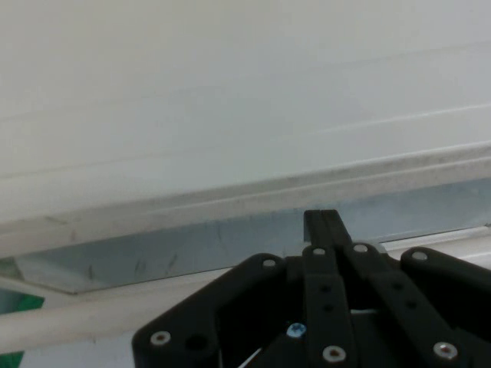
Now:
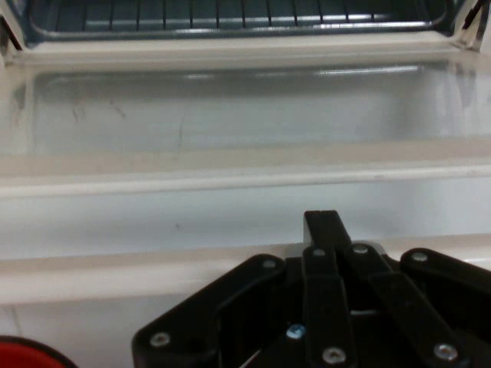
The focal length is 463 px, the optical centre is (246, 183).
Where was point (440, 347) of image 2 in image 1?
on the gripper
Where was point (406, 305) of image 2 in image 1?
on the gripper
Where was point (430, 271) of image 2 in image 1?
on the gripper
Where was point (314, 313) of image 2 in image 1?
on the gripper
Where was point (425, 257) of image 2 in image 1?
on the gripper
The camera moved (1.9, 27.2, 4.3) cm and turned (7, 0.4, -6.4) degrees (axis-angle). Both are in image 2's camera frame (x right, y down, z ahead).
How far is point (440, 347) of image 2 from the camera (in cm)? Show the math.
In image 1: it moves with the camera, so can't triangulate
Estimated depth ≈ 9.4 cm
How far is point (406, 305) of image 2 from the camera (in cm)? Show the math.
In image 1: it moves with the camera, so can't triangulate
Estimated depth ≈ 11.0 cm
